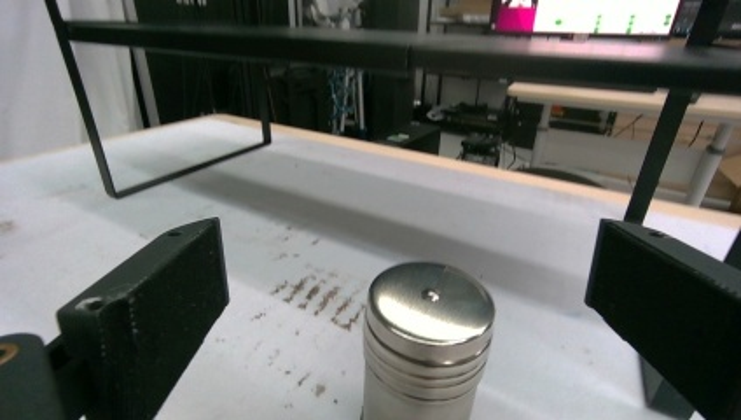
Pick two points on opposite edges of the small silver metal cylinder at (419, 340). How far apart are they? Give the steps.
Real span ~ 3.9 cm
Edge pixels: (363, 340), (489, 342)
Span in pixels = sqrt((489 - 363)**2 + (342 - 340)**2) = 126 px
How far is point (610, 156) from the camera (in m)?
1.516
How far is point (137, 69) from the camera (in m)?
1.695
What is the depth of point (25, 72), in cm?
134.8
